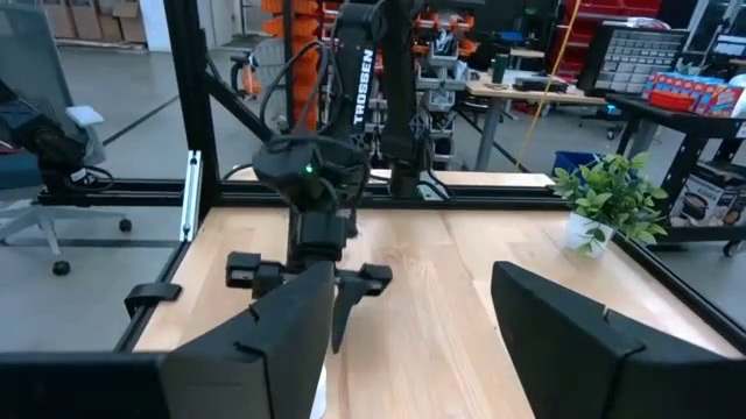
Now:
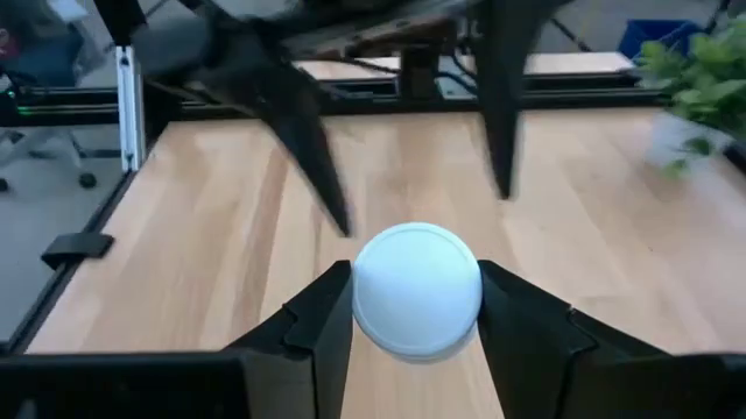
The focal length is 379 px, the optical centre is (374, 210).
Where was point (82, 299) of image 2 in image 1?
[163, 329]
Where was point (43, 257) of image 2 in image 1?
[127, 299]
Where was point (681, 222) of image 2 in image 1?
[592, 285]
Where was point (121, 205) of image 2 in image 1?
[183, 265]
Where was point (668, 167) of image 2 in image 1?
[580, 248]
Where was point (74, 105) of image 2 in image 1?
[134, 190]
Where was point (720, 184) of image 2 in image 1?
[616, 262]
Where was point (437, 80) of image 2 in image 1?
[419, 187]
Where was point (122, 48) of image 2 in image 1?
[193, 152]
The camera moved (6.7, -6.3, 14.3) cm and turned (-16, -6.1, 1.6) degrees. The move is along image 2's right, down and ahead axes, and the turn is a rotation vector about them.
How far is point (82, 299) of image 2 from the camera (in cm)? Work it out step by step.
Same point in image 1: (163, 329)
Lens distortion: small
Without the rotation = (163, 329) rotated by (16, 6.1, -1.6) degrees = (223, 221)
Shift in x = 223 − 82 = 141 px
Pixels from centre = 223 − 374 = -151 px
Depth = (focal length × move right − pixels from centre × move ahead) / shift = (379 × 6.7 − (-151) × 14.3) / 141 = (2539.3 − (-2159.3)) / 141 = 4698.6 / 141 = 33.3 cm
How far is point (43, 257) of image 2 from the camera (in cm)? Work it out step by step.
Same point in image 1: (127, 299)
Lens distortion: small
Without the rotation = (127, 299) rotated by (16, 6.1, -1.6) degrees = (187, 195)
Shift in x = 187 − 43 = 144 px
Pixels from centre = 187 − 374 = -187 px
Depth = (focal length × move right − pixels from centre × move ahead) / shift = (379 × 6.7 − (-187) × 14.3) / 144 = (2539.3 − (-2674.1)) / 144 = 5213.4 / 144 = 36.2 cm
